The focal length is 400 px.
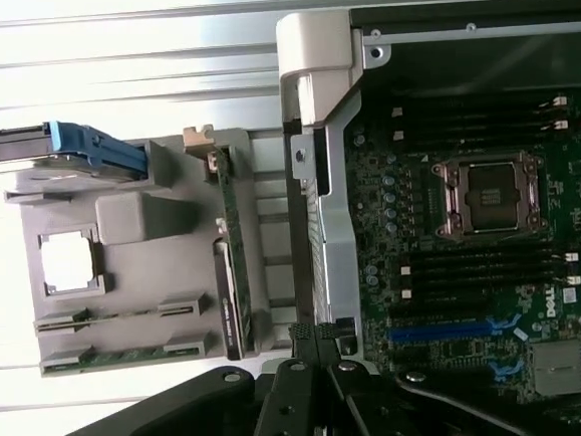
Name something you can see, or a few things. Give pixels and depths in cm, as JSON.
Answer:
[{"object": "processor chip", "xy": [68, 266], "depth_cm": 35.0}, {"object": "case wall", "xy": [325, 221], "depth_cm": 21.3}, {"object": "holder", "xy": [165, 262], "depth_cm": 36.3}, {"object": "ram", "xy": [124, 317], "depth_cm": 36.3}, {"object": "motherboard", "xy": [476, 300], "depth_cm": 35.3}, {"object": "expansion card", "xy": [229, 270], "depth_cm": 29.0}]

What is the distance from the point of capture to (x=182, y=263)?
1.190 feet

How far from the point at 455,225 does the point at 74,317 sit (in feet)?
1.128

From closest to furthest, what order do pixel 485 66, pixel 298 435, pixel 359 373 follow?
1. pixel 298 435
2. pixel 359 373
3. pixel 485 66

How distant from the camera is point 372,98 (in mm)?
344

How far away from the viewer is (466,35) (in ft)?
0.670

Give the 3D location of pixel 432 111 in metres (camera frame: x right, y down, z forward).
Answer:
(0.127, -0.095, 0.350)

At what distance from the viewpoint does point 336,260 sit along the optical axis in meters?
0.202

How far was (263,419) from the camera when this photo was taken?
0.081 metres

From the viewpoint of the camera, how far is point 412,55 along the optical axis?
25.1cm

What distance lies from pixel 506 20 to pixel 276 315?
28.7 centimetres

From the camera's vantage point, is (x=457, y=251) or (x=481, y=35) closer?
(x=481, y=35)

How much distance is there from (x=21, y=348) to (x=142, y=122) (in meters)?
0.243

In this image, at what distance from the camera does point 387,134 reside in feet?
1.145

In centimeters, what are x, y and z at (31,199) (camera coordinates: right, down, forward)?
(-21.5, -1.5, 32.7)

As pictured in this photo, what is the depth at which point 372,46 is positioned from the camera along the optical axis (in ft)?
0.670

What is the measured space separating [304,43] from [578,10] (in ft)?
0.503
